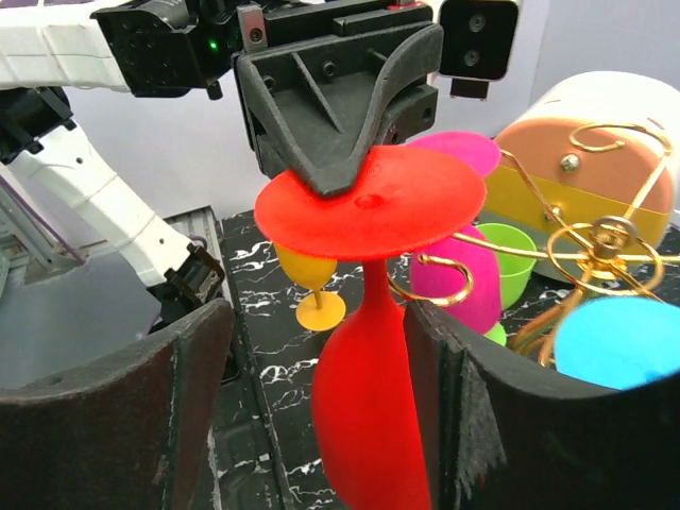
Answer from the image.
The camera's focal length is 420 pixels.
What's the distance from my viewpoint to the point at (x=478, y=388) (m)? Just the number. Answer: 0.074
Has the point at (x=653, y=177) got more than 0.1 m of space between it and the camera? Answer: yes
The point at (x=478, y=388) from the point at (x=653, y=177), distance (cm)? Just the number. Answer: 26.1
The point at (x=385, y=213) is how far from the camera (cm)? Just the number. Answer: 13.1
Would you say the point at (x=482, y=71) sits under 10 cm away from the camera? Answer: no
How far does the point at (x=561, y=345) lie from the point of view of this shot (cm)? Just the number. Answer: 16.3
